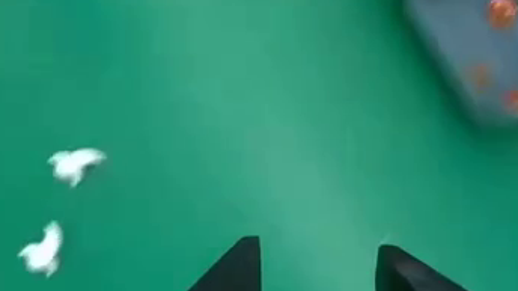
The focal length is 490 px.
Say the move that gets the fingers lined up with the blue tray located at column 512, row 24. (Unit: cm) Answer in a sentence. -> Move 18.0 centimeters to the right and 3.7 centimeters up to align with the blue tray located at column 512, row 24.
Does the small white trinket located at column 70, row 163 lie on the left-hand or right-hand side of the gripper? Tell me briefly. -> Going by the photo, left.
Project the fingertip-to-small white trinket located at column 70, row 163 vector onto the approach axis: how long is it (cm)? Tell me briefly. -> 25.5 centimeters from the fingertips.
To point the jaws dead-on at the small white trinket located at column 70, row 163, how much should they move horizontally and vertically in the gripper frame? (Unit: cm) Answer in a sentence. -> It's 16.7 centimeters to the left and 6.1 centimeters down in the gripper's frame.
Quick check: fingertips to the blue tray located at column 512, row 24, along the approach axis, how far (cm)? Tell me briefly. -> About 31.7 centimeters.
